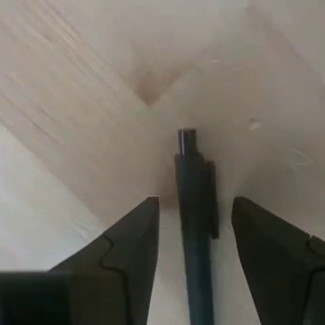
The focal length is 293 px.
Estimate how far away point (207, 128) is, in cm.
10.1
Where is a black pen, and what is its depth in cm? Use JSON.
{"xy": [193, 217], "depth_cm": 10.5}
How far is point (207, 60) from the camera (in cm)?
9.6
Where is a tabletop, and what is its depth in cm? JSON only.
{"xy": [5, 118], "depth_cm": 11.1}
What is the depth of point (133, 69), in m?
0.100
